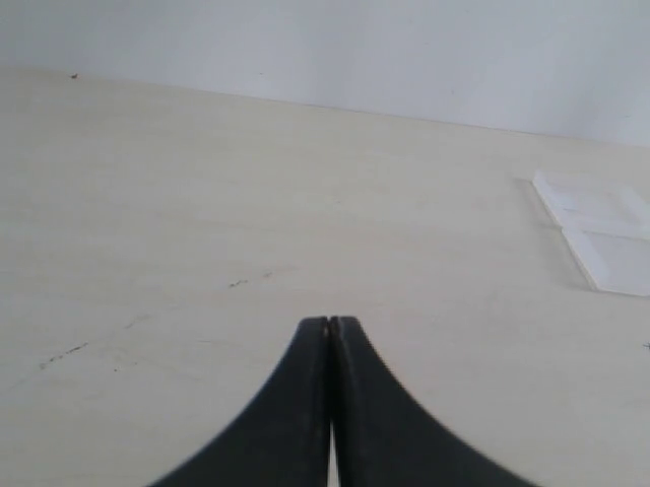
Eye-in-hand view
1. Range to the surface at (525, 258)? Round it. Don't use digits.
forty-seven centimetres
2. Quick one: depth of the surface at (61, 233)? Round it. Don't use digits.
forty-one centimetres
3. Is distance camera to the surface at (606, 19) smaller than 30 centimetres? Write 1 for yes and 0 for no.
0
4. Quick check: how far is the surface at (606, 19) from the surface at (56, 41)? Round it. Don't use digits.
sixty-nine centimetres
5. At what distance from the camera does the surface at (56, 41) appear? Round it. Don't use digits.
sixty-four centimetres
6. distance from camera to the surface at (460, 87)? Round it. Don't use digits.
sixty-eight centimetres
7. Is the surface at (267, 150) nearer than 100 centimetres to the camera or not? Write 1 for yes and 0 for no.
1
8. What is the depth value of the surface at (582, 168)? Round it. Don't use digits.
sixty-four centimetres
